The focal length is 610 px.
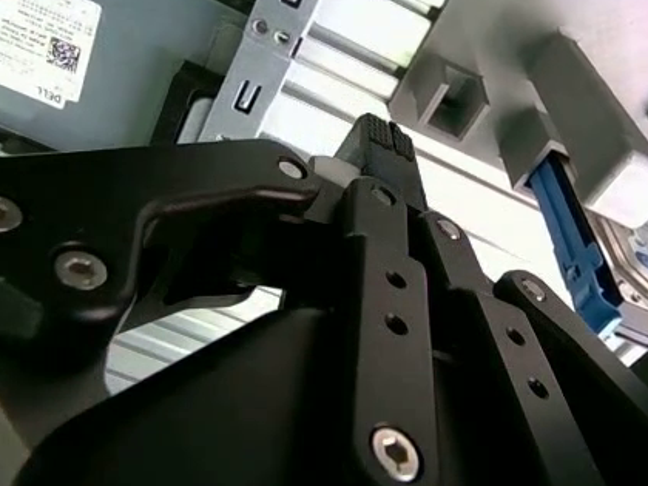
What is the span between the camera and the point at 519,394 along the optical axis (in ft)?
0.27

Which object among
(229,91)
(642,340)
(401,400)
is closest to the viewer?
(401,400)

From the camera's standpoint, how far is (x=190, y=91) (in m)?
0.19

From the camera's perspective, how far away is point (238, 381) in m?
0.07

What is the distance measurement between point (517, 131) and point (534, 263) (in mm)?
115

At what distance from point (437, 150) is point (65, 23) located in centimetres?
25.0

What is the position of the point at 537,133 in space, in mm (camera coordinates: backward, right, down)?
(-340, 122, -62)

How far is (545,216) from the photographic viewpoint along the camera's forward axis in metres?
0.32

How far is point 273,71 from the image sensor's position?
181 mm

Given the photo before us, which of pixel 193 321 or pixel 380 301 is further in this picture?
pixel 193 321

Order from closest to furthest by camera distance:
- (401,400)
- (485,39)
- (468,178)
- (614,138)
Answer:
(401,400)
(614,138)
(485,39)
(468,178)

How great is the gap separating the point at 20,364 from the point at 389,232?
0.214 ft

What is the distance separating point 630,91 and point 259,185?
0.32 meters

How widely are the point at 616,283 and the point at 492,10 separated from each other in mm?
163

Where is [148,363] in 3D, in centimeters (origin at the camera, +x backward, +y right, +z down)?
(-51.5, -14.4, 9.9)

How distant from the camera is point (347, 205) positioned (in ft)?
0.39

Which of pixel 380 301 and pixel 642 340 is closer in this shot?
pixel 380 301

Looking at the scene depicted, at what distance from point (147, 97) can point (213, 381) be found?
15.4cm

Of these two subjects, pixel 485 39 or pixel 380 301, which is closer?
pixel 380 301

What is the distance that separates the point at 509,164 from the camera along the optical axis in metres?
0.36

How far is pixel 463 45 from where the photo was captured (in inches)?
13.29

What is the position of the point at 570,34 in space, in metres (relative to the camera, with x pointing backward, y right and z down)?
(-0.327, 0.137, -0.116)

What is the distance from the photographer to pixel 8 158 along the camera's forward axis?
0.08 metres
